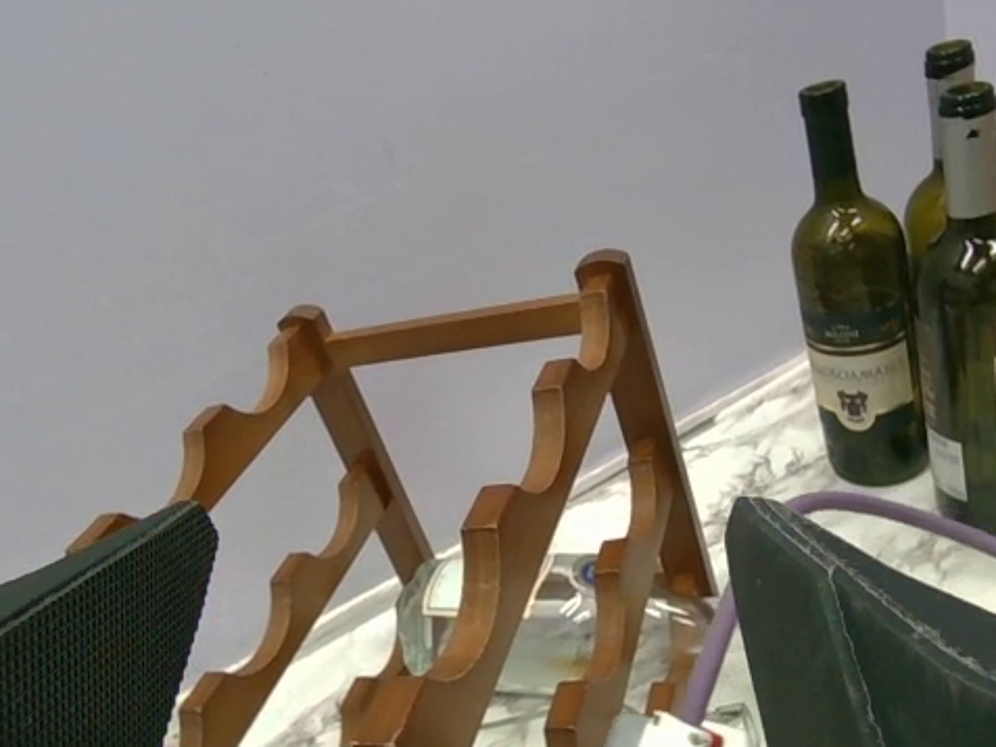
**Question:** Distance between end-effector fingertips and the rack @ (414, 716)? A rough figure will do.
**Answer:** 139 mm

